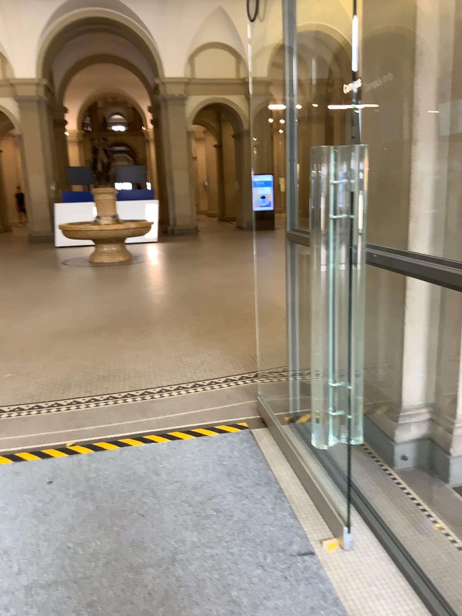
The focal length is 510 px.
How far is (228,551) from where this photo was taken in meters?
2.03

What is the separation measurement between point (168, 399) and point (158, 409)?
16 cm

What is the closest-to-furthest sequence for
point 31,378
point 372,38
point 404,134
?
point 404,134, point 372,38, point 31,378

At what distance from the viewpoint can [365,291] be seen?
2697 millimetres

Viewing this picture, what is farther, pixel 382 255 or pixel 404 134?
pixel 404 134

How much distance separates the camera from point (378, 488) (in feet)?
7.95

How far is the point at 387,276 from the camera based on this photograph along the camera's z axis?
104 inches

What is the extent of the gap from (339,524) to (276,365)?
199 cm

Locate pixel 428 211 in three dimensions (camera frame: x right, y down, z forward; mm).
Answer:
(899, -432, 2354)

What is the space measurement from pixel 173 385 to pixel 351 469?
161 cm

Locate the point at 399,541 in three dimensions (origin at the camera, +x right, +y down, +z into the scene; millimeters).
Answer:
(670, 941, 2057)

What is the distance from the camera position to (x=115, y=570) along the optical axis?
196 centimetres

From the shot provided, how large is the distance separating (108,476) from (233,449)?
673mm

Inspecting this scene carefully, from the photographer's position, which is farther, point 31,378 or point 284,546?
point 31,378

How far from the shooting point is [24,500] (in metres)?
2.45

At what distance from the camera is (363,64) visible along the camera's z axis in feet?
8.80

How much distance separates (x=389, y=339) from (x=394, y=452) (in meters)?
0.58

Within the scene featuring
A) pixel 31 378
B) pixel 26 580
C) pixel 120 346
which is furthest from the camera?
pixel 120 346

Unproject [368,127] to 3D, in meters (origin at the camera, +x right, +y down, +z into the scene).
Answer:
(0.71, -0.93, 2.68)

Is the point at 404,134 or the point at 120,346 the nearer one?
the point at 404,134

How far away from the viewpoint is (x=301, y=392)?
343 centimetres

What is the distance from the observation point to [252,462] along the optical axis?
2.68 m

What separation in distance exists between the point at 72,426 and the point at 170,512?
1.16m
